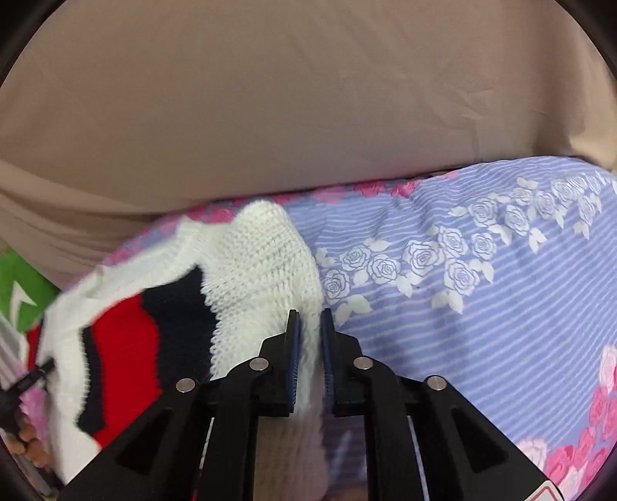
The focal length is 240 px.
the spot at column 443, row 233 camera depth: 14.0 centimetres
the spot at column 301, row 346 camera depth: 10.7 centimetres
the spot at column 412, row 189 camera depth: 17.6 centimetres
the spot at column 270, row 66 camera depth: 11.1 centimetres
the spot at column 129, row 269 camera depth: 21.5 centimetres
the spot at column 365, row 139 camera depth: 15.8 centimetres
